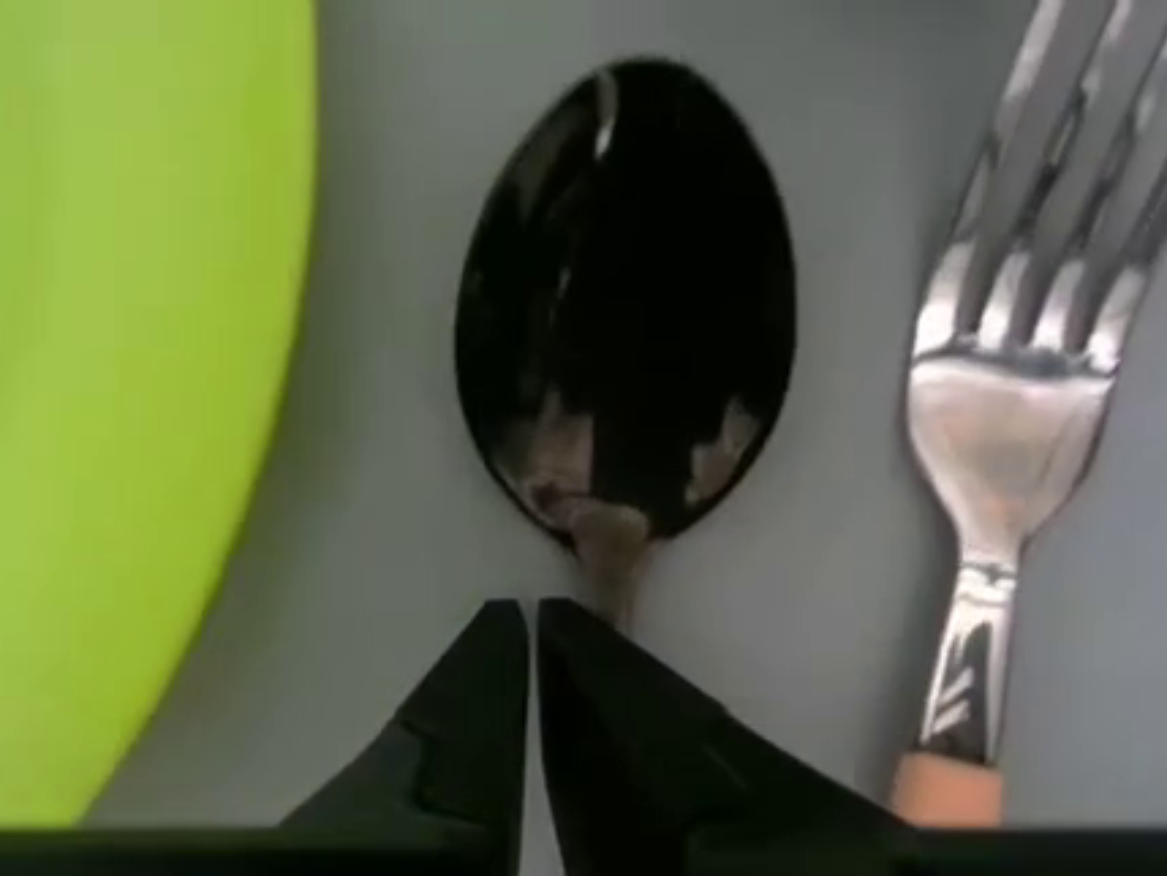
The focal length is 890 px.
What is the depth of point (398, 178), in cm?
11.7
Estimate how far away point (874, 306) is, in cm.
11.3
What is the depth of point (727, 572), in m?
0.115
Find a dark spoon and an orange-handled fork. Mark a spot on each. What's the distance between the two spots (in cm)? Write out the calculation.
Dark spoon: pixel (627, 284), depth ≈ 10.1 cm
Orange-handled fork: pixel (1024, 355), depth ≈ 10.7 cm
Gap in the image plane ≈ 5.1 cm
Depth gap = 10.7 − 10.1 = 0.6 cm
Distance = √(gap in the image plane² + depth gap²) = √(5.1² + 0.6²) = 5.1 cm
